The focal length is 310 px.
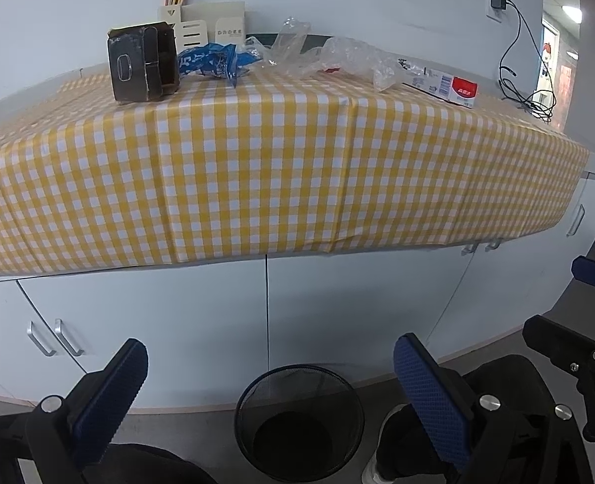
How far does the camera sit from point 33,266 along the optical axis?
0.970ft

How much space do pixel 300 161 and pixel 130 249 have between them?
21.9cm

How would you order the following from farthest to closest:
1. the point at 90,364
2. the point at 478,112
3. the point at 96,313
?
the point at 90,364
the point at 96,313
the point at 478,112

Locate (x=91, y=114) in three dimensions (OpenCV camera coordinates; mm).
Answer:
(-212, -137, 247)

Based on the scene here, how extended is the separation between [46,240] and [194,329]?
10.91 inches

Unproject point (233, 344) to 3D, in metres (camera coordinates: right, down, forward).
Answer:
(-0.112, 0.183, 0.518)

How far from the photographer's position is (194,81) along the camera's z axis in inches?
14.25

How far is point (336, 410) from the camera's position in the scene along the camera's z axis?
2.429 feet

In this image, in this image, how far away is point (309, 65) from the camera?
1.175 ft

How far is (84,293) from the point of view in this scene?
1.225 ft

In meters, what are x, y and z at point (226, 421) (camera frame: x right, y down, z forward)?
(-0.187, 0.490, 0.718)

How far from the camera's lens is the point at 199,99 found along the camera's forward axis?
0.832 feet

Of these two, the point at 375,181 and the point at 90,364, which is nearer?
the point at 375,181

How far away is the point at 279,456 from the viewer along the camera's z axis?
2.173ft

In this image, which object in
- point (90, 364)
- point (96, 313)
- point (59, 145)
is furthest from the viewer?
point (90, 364)

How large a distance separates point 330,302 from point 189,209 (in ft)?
0.95

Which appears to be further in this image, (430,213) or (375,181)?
(430,213)

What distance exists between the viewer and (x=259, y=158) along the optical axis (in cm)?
29.3

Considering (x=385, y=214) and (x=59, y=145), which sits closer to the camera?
(x=59, y=145)

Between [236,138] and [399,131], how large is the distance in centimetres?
17.5

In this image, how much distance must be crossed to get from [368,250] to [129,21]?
32.53 inches

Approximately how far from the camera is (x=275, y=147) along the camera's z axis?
29.0cm

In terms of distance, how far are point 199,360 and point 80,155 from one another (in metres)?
0.43
